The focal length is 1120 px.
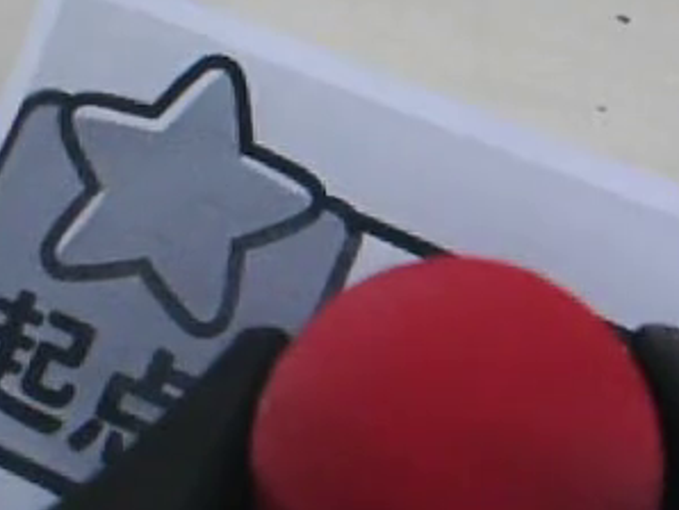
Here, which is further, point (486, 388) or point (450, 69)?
point (450, 69)

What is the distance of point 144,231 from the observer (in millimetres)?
160

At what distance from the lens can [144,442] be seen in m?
0.09

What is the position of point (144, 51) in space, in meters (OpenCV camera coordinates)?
(-0.028, -0.030, 0.164)

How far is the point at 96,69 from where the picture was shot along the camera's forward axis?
0.542 feet

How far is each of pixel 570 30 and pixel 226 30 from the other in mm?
49

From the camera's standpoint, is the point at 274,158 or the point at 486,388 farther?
the point at 274,158

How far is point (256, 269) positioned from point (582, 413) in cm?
7.0

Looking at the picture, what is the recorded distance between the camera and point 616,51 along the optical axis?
0.15 metres

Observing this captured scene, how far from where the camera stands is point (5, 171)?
6.51 inches

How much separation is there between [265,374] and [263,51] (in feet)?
0.23

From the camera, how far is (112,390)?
157 mm

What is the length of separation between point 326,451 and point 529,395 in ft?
0.06

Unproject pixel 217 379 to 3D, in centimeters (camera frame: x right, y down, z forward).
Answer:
(-1.1, 1.1, 10.4)

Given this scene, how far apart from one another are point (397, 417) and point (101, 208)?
0.264 feet

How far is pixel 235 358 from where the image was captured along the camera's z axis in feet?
0.35

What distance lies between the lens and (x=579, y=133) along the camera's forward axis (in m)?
0.15

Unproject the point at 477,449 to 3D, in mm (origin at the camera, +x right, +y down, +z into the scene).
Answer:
(11, 16, 93)

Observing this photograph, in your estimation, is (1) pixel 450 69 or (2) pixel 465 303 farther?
(1) pixel 450 69

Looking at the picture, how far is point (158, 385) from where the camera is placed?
0.16m
